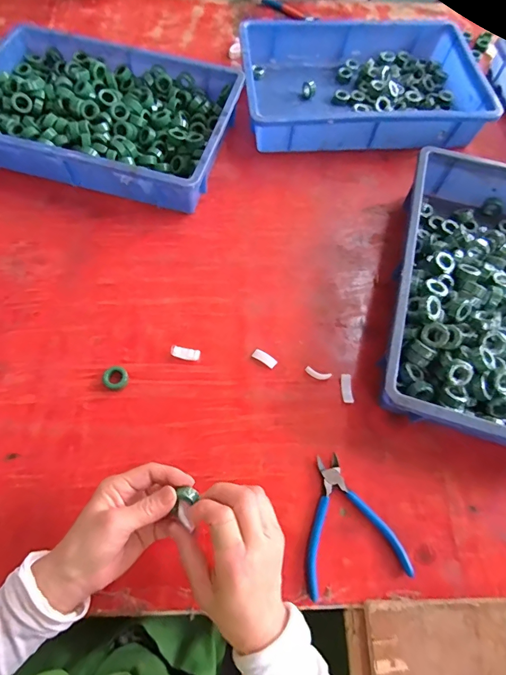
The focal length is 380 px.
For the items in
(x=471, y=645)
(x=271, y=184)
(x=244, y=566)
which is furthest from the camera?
(x=271, y=184)

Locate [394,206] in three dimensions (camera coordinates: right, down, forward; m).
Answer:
(0.241, -0.223, 0.660)

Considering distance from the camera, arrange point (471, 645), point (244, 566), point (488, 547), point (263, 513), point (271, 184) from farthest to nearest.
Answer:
point (271, 184) → point (488, 547) → point (471, 645) → point (263, 513) → point (244, 566)

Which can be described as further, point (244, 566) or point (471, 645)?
point (471, 645)

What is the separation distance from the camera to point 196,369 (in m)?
0.522

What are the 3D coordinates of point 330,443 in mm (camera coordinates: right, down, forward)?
(97, 134, 485)

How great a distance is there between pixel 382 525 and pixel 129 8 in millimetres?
1158

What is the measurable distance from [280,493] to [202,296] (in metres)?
0.294

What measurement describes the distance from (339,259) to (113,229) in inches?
14.42

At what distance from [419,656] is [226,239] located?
577mm

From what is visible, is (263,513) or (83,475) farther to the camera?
(83,475)

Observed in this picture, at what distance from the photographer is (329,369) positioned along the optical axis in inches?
20.89

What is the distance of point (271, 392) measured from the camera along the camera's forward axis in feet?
1.667

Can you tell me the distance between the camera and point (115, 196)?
2.106ft

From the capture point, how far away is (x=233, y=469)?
0.462 m

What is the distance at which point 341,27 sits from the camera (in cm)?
76.4

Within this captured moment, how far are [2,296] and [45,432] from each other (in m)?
0.228

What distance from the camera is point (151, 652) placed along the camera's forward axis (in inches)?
16.69

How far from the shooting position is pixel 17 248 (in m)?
0.596

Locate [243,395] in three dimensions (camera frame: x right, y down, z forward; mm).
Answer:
(-13, 77, 505)

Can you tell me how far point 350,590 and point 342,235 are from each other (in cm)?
49.4

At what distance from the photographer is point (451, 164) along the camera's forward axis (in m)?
0.628

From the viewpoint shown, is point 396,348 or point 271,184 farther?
point 271,184
